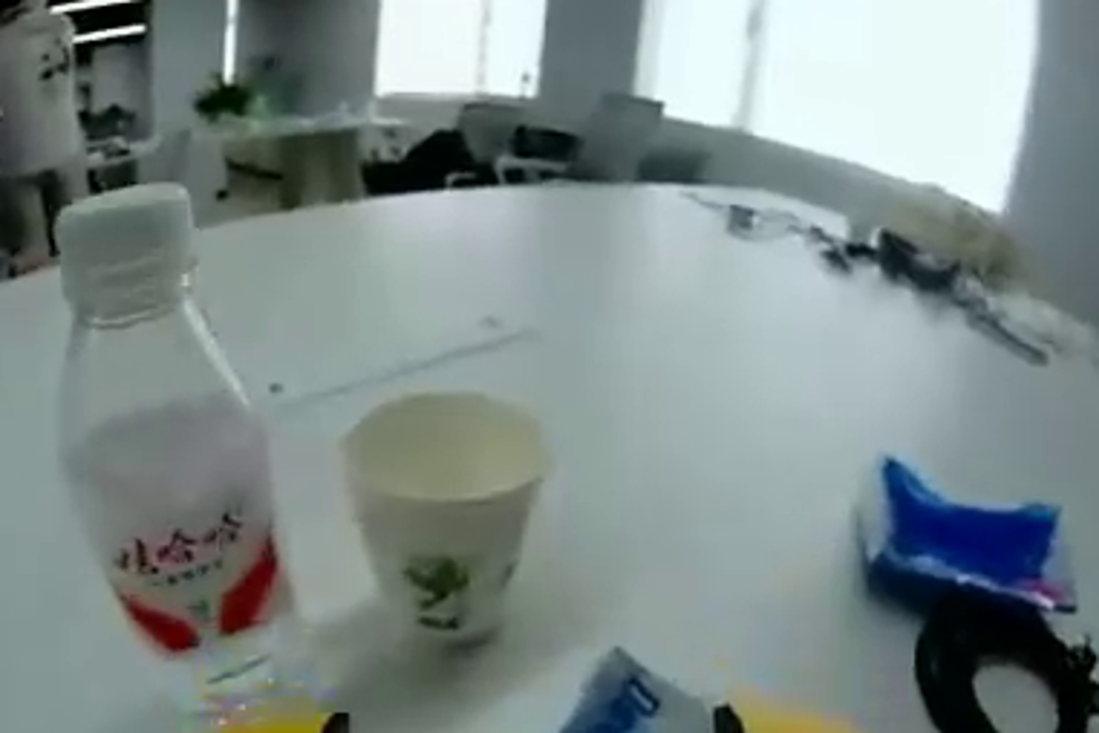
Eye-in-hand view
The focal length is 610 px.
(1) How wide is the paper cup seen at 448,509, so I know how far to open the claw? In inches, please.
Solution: It's about 2.4 inches across.
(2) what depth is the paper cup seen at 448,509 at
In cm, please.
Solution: 18.5 centimeters or so.
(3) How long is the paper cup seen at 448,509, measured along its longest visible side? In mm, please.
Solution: It's about 86 millimeters long.
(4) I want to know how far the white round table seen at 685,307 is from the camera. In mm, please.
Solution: Around 602 millimeters.
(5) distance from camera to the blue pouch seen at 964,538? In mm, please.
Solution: 262 millimeters from the camera.
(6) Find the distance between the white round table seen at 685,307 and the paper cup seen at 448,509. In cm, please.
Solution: ~49.1 centimeters
